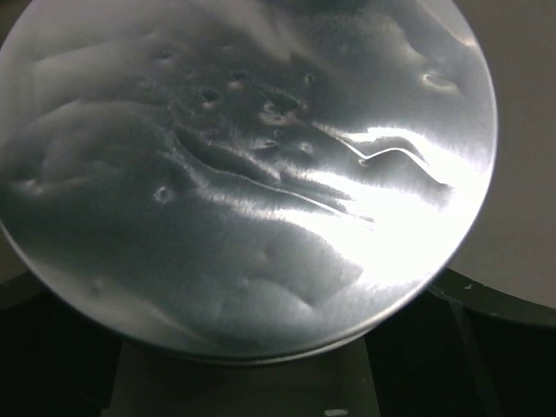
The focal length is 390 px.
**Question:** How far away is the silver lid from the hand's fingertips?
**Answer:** 91 millimeters

